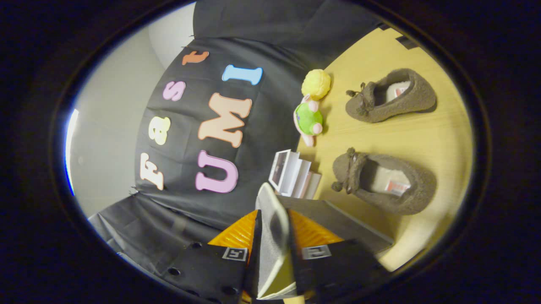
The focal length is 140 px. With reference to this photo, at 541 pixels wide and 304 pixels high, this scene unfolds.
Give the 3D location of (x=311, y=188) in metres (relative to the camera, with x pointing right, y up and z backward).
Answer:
(0.124, -0.117, -0.439)

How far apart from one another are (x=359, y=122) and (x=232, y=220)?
1.098 metres

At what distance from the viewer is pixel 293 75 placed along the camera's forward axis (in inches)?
33.66

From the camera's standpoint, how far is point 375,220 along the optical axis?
0.171 metres

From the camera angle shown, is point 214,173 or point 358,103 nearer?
point 358,103

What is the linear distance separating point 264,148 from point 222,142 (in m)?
0.286

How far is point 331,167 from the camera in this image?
40.2 cm

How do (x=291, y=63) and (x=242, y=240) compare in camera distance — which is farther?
(x=291, y=63)

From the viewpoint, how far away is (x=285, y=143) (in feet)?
3.065

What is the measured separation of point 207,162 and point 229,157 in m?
0.165

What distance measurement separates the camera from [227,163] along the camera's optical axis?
0.906m

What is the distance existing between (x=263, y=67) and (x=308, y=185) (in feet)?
3.233

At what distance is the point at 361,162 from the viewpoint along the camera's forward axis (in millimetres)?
175

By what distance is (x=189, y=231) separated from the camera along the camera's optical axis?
80.3cm

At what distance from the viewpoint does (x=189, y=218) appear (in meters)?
0.898

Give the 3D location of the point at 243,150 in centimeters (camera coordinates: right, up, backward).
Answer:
(-20.7, 5.0, -91.0)

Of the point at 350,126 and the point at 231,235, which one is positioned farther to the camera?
the point at 350,126

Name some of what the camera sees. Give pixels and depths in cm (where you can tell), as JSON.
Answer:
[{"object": "storage box lid", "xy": [272, 228]}, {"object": "bench", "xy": [397, 139]}, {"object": "grey storage box", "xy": [338, 223]}, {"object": "yellow plush ball", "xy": [316, 83], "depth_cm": 48.8}]
